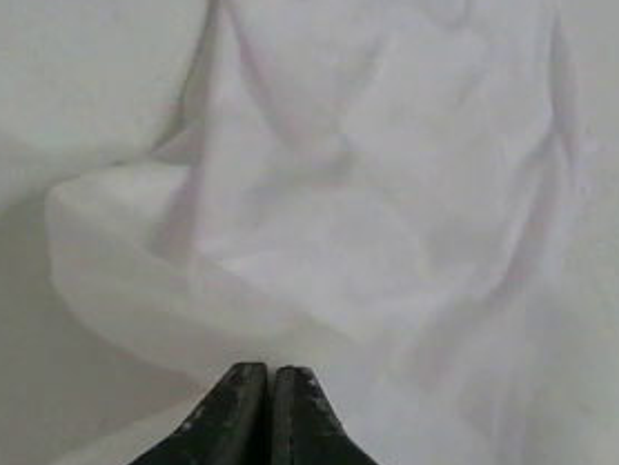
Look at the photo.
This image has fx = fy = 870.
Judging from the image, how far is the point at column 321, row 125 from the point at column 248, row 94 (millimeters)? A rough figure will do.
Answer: They're about 40 millimetres apart.
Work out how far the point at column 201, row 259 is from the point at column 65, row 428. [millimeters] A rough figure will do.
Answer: 85 millimetres
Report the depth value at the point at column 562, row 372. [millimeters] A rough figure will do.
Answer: I'd say 472 millimetres.
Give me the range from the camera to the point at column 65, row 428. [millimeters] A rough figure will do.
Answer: Its depth is about 290 millimetres.
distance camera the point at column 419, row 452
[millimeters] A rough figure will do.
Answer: 393 millimetres from the camera.
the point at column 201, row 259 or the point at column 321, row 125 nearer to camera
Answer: Closer: the point at column 201, row 259
